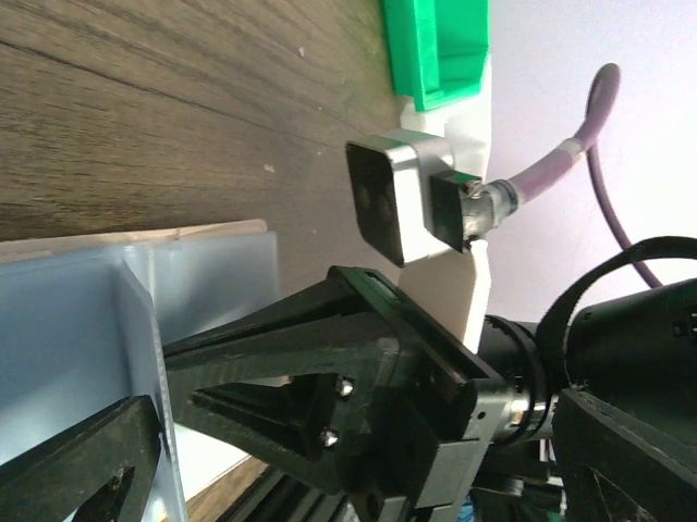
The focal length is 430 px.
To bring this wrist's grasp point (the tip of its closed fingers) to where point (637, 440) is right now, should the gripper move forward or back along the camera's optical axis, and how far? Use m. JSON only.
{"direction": "back", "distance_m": 0.027}

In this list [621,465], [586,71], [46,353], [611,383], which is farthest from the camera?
[586,71]

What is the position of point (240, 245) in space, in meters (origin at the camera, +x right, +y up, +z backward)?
(-0.048, 0.008, -0.181)

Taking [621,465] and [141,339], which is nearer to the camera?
[621,465]

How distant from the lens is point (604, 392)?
0.156 meters

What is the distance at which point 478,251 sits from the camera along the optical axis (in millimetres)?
141

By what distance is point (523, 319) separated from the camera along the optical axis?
0.689 meters

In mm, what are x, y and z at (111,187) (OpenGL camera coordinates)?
(-75, 24, -132)

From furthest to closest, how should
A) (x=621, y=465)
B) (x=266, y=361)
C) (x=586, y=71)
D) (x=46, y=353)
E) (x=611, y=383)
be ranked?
1. (x=586, y=71)
2. (x=611, y=383)
3. (x=266, y=361)
4. (x=46, y=353)
5. (x=621, y=465)

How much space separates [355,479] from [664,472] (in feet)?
0.356

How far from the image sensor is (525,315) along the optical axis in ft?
2.259

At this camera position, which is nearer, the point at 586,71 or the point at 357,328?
the point at 357,328

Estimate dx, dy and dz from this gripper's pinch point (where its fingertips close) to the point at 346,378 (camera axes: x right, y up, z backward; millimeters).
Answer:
(-3, -2, -43)

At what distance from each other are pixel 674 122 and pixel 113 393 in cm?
73.3

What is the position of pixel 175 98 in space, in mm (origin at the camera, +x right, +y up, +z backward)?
(-65, 61, -155)

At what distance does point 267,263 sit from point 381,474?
105 mm

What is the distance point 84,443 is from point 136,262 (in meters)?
0.075

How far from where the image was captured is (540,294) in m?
0.676

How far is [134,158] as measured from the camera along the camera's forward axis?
0.458 ft

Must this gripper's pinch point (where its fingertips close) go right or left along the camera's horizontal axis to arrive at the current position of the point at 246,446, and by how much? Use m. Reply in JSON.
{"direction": "left", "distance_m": 0.036}

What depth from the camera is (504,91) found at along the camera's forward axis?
65.4cm

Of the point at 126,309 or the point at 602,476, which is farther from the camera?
the point at 126,309

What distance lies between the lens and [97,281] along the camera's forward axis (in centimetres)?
12.0

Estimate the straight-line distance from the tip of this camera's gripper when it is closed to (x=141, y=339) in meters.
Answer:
0.061

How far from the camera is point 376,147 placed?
0.137 metres

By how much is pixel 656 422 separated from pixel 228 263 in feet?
0.546

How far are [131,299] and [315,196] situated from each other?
6.46 inches
